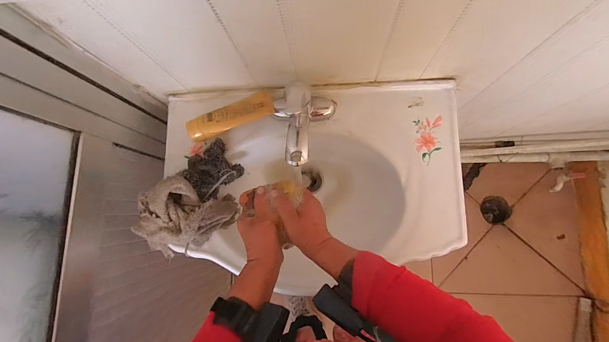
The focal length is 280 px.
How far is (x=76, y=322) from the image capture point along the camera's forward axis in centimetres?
45.2

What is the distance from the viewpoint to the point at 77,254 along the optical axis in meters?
0.45

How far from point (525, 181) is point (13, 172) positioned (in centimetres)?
173.0

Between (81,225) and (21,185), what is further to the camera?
(81,225)

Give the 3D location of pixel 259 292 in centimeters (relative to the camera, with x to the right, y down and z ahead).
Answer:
(-6.1, 16.5, 37.5)

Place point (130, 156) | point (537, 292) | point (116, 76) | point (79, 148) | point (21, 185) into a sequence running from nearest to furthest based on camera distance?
point (21, 185) < point (79, 148) < point (116, 76) < point (130, 156) < point (537, 292)

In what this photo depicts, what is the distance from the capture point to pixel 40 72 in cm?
39.4

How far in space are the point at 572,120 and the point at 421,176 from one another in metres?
0.78

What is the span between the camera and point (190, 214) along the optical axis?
0.51 metres

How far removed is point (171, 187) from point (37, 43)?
0.27 metres

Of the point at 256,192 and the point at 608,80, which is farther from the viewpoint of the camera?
the point at 608,80

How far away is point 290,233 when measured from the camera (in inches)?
16.09

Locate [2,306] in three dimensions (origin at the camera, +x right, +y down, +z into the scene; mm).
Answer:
(-395, 178, 361)

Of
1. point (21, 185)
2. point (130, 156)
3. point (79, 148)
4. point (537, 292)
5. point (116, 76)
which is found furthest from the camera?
point (537, 292)

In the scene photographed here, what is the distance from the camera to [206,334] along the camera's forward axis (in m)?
0.33

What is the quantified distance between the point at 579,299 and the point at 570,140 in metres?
0.69

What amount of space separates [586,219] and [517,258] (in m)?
0.32

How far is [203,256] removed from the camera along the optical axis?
1.805 feet

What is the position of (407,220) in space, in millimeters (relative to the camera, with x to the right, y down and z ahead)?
(196, 95, 524)

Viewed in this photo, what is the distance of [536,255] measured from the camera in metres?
1.17

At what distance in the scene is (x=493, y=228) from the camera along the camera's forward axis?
1.22m

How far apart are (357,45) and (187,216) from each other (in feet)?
1.40

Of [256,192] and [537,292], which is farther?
[537,292]
